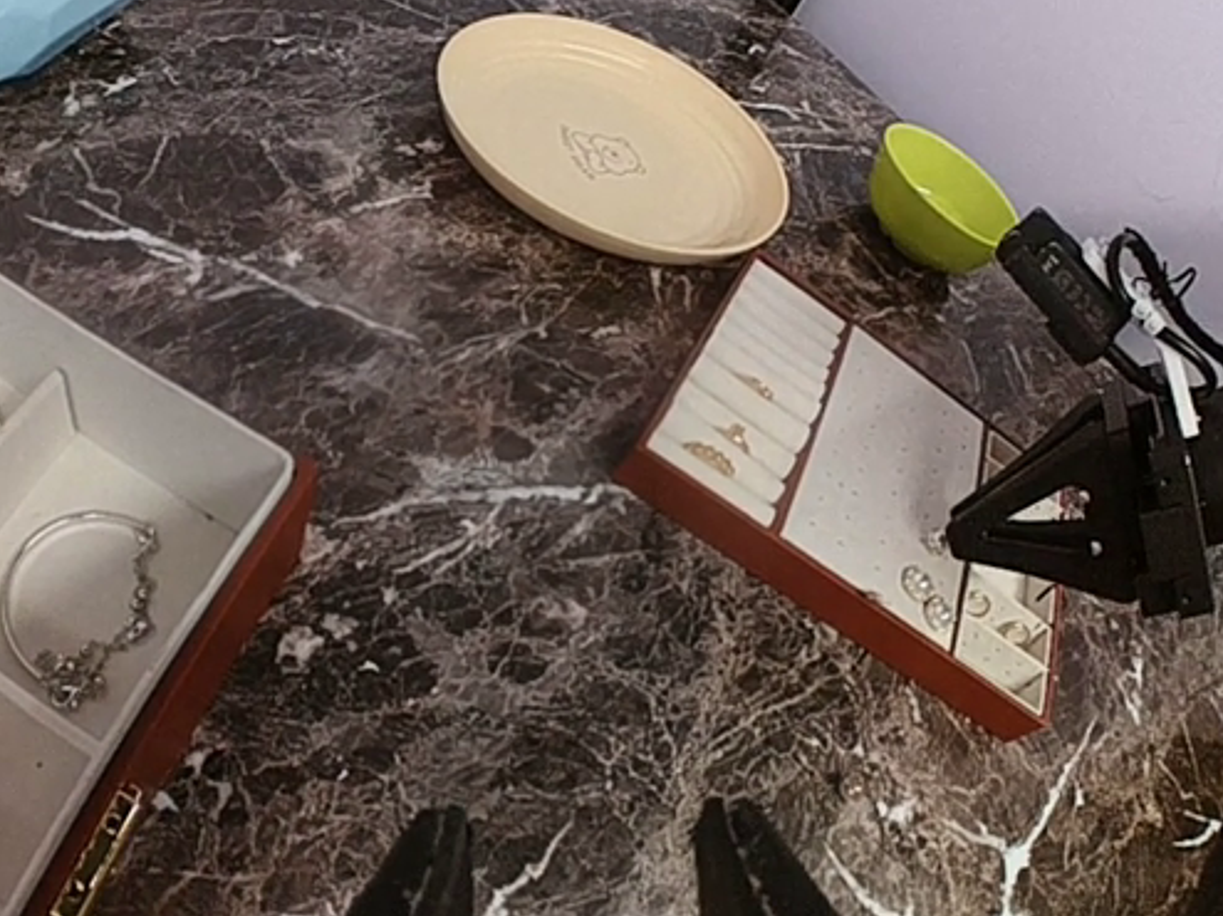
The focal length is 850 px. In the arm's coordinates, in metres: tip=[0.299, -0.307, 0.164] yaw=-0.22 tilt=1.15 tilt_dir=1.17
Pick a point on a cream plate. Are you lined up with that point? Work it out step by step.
Cream plate: at (592, 127)
Spot straight below the gripper: (382, 914)
Gap right in the image ≈ 0.065 m
Gap up in the image ≈ 0.386 m
Image right, in the arm's axes = (cos(yaw), sin(yaw)) = (cos(-0.22), sin(-0.22)) = (0.976, -0.218)
Image up, in the arm's axes = (-sin(yaw), cos(yaw)) = (0.218, 0.976)
Move = gap right × image right + gap up × image up = 0.065 × (0.976, -0.218) + 0.386 × (0.218, 0.976) = (0.148, 0.363) m
New position = tip + move = (0.299, -0.307) + (0.148, 0.363) = (0.447, 0.056) m
Length of the move = √(0.148² + 0.363²) = 0.392 m
Lined up (within 0.02 m)? 0.392 ≥ 0.02, so no
